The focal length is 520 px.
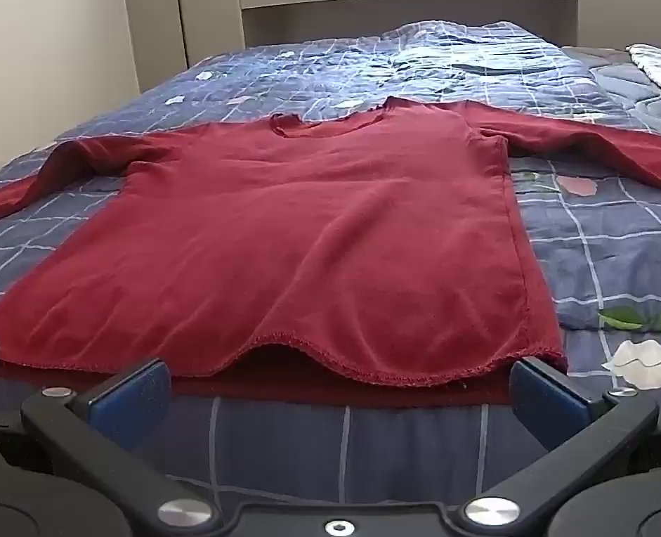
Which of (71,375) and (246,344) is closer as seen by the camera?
(246,344)

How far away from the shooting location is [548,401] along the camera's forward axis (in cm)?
10.7

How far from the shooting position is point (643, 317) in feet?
0.871

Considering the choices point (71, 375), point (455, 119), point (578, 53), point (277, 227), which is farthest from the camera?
point (578, 53)

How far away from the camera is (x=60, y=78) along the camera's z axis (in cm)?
165.3

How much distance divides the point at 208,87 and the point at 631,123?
813 mm

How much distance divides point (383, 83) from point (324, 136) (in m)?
0.351

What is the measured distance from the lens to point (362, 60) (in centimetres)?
117.0

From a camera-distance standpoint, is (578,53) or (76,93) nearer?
(578,53)

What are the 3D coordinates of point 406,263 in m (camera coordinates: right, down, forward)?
(0.047, -0.003, 0.322)

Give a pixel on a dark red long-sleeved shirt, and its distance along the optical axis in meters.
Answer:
[306, 257], 0.321 meters

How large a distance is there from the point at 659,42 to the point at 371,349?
6.906ft

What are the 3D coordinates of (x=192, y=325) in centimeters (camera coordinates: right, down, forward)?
(-7.7, 3.2, 28.5)

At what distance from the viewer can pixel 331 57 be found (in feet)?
3.915

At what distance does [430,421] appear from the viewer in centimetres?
23.5

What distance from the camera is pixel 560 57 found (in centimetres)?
91.2

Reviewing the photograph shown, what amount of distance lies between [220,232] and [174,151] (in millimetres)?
264

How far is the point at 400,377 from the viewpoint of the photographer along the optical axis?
0.798 ft
